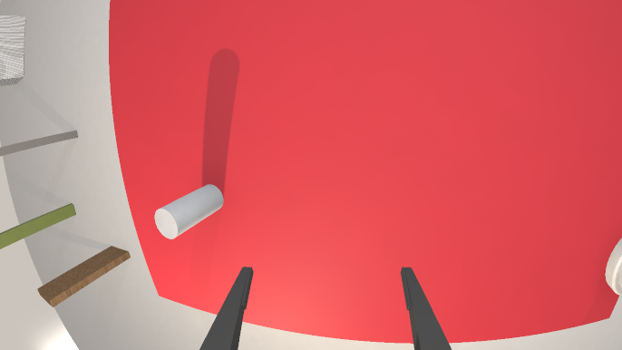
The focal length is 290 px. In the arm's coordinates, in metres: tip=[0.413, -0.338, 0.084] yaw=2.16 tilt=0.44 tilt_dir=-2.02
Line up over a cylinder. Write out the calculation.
Cylinder: at (188, 210)
Where the gripper would land: (369, 176)
Gap right in the image: about -0.163 m
Gap up in the image: about -0.030 m
Image right, in the arm's axes = (cos(yaw), sin(yaw)) = (cos(2.16), sin(2.16)) = (-0.556, 0.831)
Image up, in the arm's axes = (-sin(yaw), cos(yaw)) = (-0.831, -0.556)
Move = gap right * image right + gap up * image up = -0.163 * (-0.556, 0.831) + (-0.030) * (-0.831, -0.556) = (0.116, -0.119) m
New position = tip + move = (0.413, -0.338) + (0.116, -0.119) = (0.529, -0.457) m
Distance to move = sqrt(0.116^2 + (-0.119)^2) = 0.166 m
Lined up to begin with (within 0.02 m)? 0.166 >= 0.02, so no
